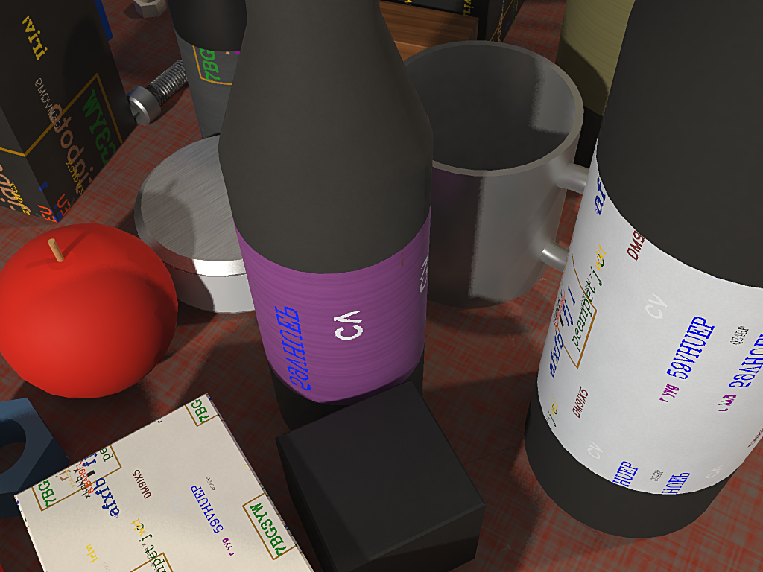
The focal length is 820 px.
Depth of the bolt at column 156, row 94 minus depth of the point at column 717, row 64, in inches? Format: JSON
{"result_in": 11.1}
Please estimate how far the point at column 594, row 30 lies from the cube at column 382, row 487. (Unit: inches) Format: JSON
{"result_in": 8.6}
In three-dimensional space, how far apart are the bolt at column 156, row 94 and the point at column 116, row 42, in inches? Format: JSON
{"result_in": 2.9}
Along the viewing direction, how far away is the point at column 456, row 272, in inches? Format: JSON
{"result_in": 13.5}
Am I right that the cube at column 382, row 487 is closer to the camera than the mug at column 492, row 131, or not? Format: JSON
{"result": true}
